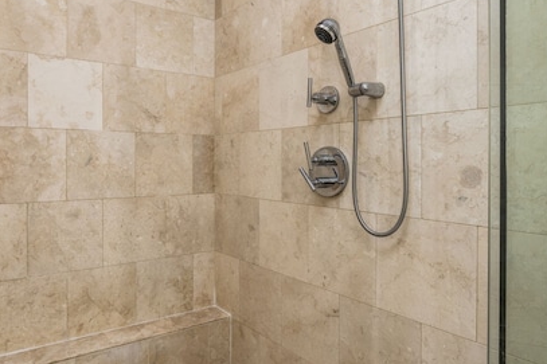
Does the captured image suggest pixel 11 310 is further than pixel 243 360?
No

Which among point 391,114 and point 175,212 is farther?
point 175,212

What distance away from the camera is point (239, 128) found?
1947 millimetres

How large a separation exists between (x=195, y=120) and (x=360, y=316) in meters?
1.24

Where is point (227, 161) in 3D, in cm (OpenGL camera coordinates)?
(-25, 11, -203)

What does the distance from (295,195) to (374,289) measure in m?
0.49

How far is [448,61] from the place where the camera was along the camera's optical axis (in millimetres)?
1160

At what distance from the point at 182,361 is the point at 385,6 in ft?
5.80

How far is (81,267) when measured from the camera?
5.56 feet

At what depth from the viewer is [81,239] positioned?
1686mm

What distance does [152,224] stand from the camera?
191 centimetres

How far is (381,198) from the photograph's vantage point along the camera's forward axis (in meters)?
1.35

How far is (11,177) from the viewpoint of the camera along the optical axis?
1.50m

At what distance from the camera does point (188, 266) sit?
2.05 m

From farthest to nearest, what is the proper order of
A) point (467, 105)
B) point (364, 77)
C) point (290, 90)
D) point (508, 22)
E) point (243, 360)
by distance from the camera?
point (243, 360) → point (290, 90) → point (364, 77) → point (467, 105) → point (508, 22)

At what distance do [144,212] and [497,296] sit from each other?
1.54m

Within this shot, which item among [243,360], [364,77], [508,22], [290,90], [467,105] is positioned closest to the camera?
[508,22]

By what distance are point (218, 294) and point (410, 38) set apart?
1576 mm

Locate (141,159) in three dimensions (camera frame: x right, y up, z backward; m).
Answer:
(-0.66, 0.11, -1.86)

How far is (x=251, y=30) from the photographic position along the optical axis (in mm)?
1851

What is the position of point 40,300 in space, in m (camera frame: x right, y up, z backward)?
(-1.00, -0.51, -1.59)

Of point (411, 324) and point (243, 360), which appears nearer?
point (411, 324)

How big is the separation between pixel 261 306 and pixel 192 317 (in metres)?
0.40
